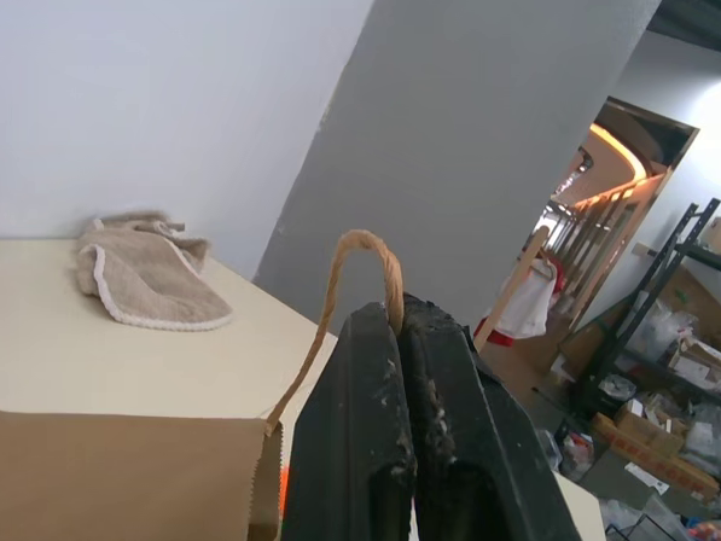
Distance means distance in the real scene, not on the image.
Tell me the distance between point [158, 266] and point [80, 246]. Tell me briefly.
Around 94 mm.
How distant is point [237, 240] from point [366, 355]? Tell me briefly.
Close to 942 mm.
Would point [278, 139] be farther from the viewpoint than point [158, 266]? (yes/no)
Yes.
